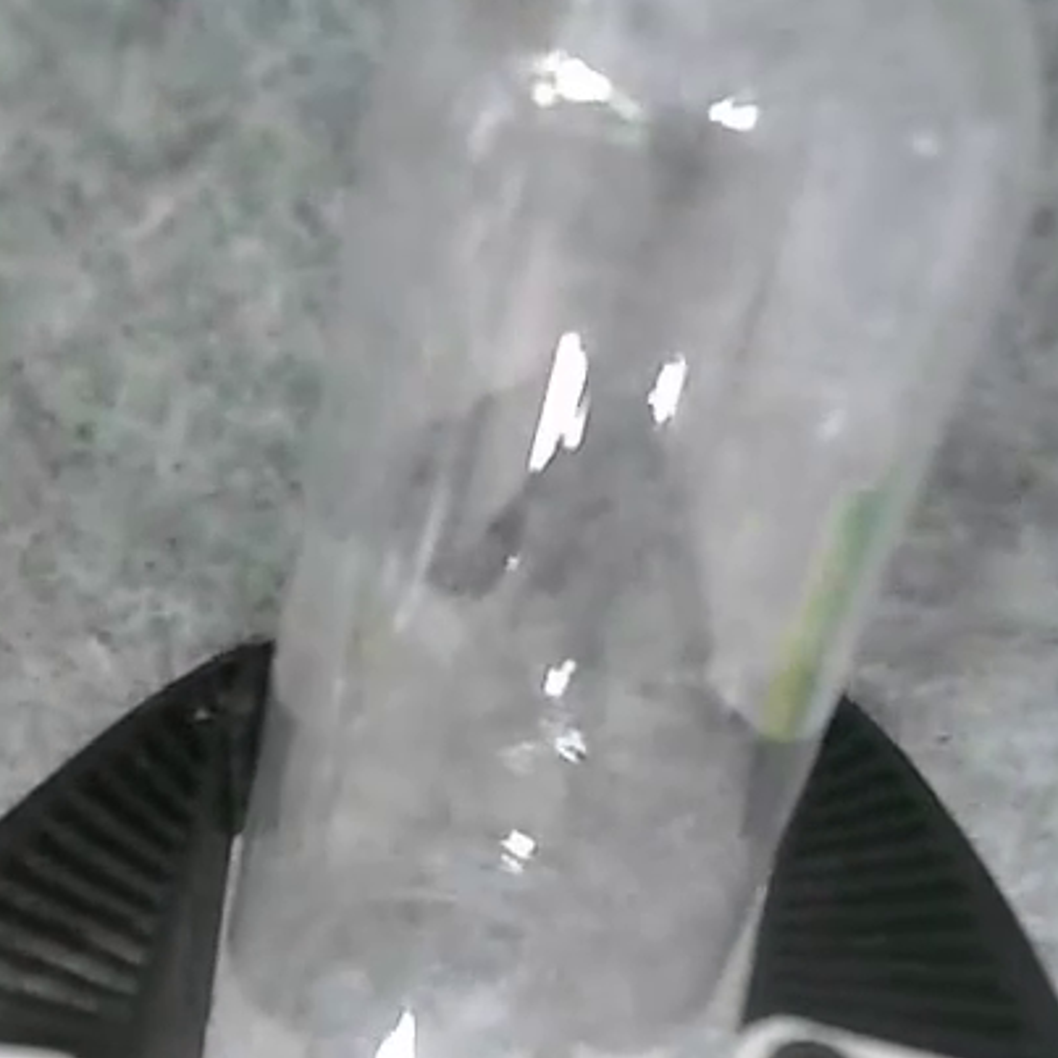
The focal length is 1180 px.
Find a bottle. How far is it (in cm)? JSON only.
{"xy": [702, 135], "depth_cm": 8.6}
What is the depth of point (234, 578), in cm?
11.4
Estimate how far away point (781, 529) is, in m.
0.10
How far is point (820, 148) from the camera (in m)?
0.09
